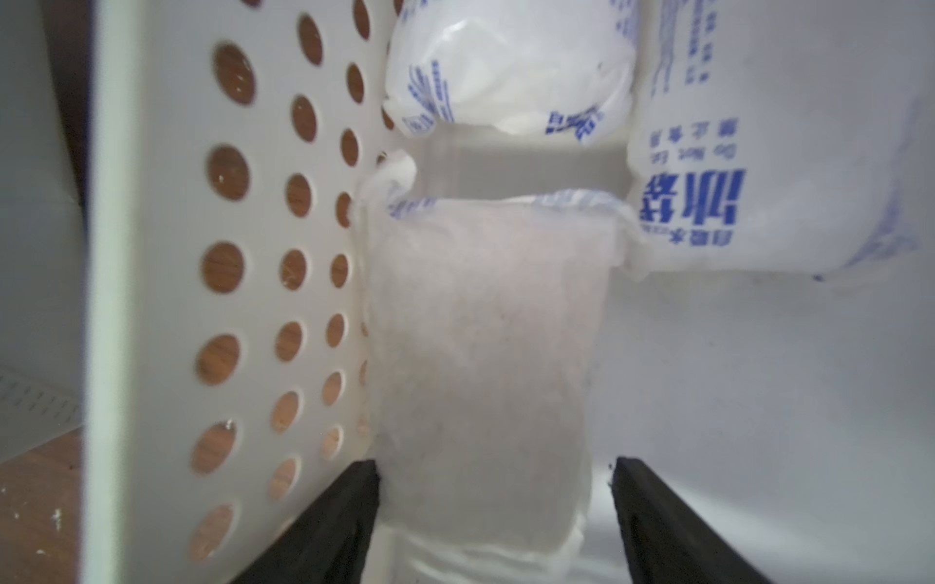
Question: Seen from my wrist camera, is the white perforated basket at (117, 253) above or below my line, and how far, in mm? Reply in plain English.
Answer: Go 72 mm up.

Question: Sideways adjustment for the white perforated basket at (117, 253), in mm? Reply in plain English.
Answer: 52 mm to the left, approximately.

Question: Depth to the white perforated basket at (117, 253), please. Use mm. Reply in plain English.
Answer: It's about 46 mm away.

